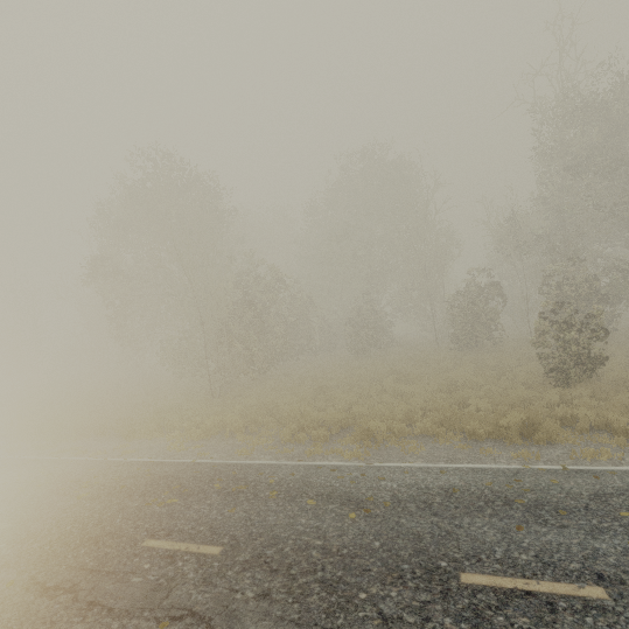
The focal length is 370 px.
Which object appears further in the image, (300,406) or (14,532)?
(300,406)

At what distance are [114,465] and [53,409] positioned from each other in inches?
476

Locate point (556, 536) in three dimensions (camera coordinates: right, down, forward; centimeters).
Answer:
(338, 313, 533)

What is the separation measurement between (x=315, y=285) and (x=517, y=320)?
19.5 meters

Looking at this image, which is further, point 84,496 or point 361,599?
point 84,496

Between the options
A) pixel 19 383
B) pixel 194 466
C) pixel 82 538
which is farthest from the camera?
pixel 19 383

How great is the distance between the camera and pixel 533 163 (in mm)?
23379

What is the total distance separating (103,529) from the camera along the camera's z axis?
6.73 meters

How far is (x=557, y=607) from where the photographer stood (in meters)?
4.14

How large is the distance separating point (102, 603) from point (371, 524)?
13.2ft

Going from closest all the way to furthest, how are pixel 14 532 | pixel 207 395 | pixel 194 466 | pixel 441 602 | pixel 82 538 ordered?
pixel 441 602 → pixel 82 538 → pixel 14 532 → pixel 194 466 → pixel 207 395

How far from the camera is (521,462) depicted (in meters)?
8.22

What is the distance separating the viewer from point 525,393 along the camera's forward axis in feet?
39.5

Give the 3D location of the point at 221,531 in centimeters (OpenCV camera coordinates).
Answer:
(-161, 374, 627)

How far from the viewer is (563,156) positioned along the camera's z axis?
20.2 metres

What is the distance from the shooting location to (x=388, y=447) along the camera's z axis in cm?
995

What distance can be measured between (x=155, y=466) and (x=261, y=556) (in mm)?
5694

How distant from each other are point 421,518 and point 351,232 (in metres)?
30.4

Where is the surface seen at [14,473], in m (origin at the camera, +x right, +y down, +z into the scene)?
(-8.80, 4.67, 10.46)

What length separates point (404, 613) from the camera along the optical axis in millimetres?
4242

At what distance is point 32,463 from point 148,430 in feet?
11.7

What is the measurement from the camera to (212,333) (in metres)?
18.3

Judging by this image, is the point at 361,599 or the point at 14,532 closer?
the point at 361,599
